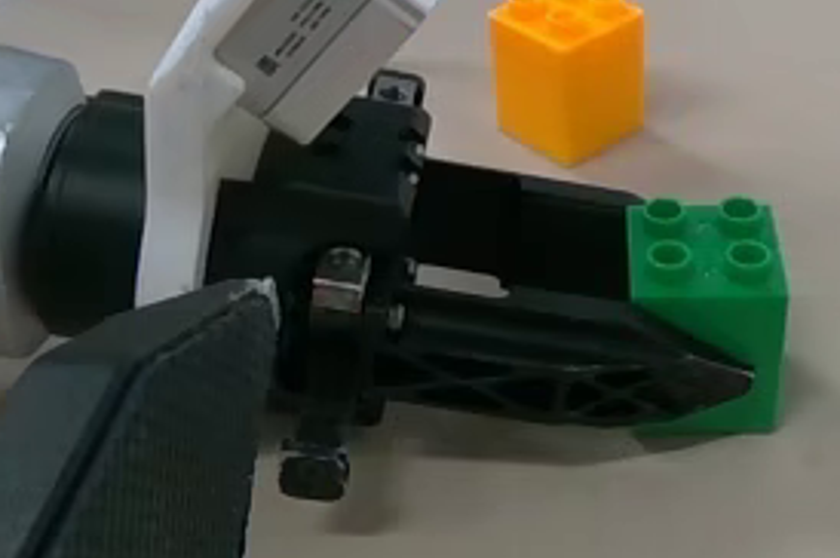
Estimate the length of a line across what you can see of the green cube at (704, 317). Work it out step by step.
True span: about 2.4 cm
Edges: (657, 317), (786, 317)
Span in the image = 786 - 657 = 129 px
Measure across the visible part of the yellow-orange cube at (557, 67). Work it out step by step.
True span: about 4.0 cm
Edges: (495, 67), (645, 67)
Span in the image = 645 - 495 = 150 px
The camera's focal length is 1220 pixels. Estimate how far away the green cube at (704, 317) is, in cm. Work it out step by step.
Distance from the camera = focal length * true span / span in the image = 1220 * 2.4 / 129 = 22.7 cm
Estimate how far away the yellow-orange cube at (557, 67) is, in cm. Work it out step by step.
Distance from the camera = focal length * true span / span in the image = 1220 * 4.0 / 150 = 32.5 cm
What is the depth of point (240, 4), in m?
0.19
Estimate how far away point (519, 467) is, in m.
0.24
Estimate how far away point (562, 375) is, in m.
0.23
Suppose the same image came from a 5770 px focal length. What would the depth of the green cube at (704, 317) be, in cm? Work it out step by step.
Distance from the camera = focal length * true span / span in the image = 5770 * 2.4 / 129 = 107.3 cm
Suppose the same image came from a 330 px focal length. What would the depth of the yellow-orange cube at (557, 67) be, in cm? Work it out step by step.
Distance from the camera = focal length * true span / span in the image = 330 * 4.0 / 150 = 8.8 cm
